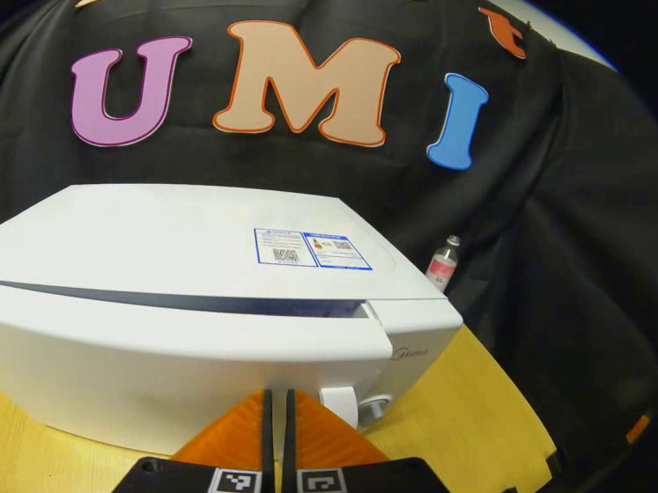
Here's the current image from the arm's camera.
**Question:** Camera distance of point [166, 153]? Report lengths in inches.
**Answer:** around 18.9 inches

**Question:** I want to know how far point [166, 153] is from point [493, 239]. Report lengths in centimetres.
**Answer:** around 88.0 centimetres

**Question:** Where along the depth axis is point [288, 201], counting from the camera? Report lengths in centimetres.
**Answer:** around 31.3 centimetres

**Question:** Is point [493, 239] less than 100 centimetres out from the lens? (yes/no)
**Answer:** yes

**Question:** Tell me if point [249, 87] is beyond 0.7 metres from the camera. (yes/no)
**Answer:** no

